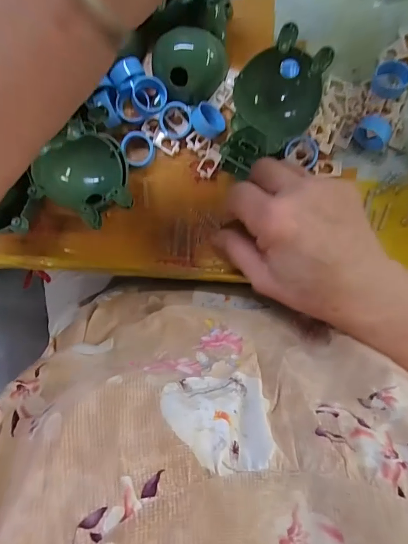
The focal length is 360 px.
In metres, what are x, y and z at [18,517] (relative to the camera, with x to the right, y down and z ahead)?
(-0.068, 0.090, 0.133)

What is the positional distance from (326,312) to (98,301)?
196 mm

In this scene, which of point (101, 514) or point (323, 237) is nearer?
point (101, 514)

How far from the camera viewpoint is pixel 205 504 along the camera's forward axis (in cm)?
14.0

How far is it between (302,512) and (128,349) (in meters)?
0.16

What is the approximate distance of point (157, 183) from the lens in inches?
11.71

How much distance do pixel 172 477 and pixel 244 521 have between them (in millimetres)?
33

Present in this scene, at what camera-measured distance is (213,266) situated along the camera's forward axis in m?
0.30

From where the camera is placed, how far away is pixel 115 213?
0.991 feet

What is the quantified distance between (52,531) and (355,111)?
31.7 centimetres

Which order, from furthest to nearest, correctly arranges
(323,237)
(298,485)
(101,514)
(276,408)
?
(323,237) → (276,408) → (298,485) → (101,514)

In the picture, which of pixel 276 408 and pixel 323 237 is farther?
pixel 323 237

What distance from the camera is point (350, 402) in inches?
7.72

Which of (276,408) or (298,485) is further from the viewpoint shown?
(276,408)

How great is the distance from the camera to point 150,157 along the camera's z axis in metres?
0.29

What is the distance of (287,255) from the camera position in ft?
0.72

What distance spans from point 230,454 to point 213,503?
0.02 meters

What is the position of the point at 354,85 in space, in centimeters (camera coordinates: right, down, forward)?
(11.7, -14.5, 28.3)

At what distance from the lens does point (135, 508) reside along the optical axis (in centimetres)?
13.4

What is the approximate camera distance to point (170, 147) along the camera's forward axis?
295mm

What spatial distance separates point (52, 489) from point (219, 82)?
0.928ft

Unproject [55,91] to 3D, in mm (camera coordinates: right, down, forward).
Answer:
(-61, -75, 150)

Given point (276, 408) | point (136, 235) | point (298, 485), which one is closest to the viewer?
point (298, 485)
